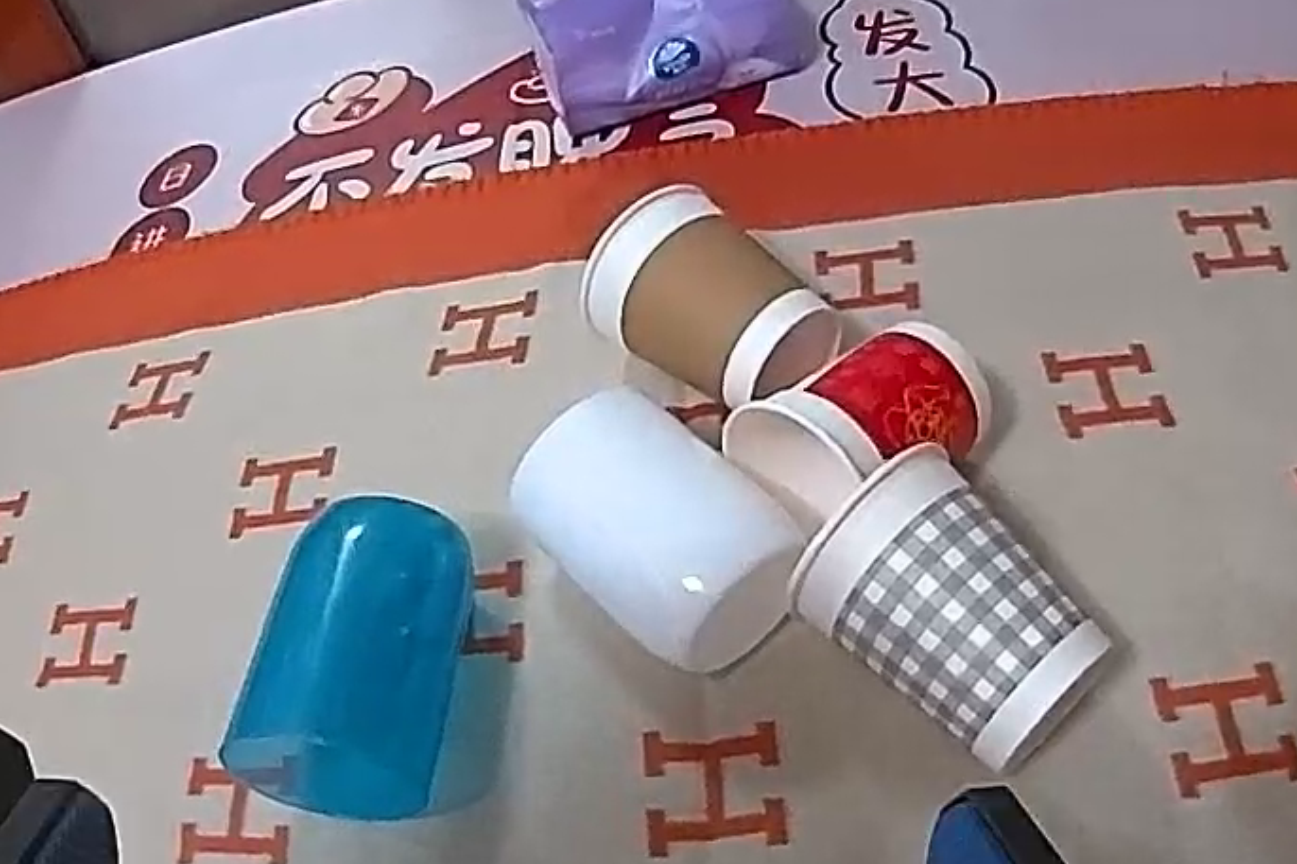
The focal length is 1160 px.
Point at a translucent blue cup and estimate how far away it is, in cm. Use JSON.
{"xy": [339, 719], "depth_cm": 37.4}
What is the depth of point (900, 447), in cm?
37.2
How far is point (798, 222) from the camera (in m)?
0.54
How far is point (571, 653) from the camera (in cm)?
42.5
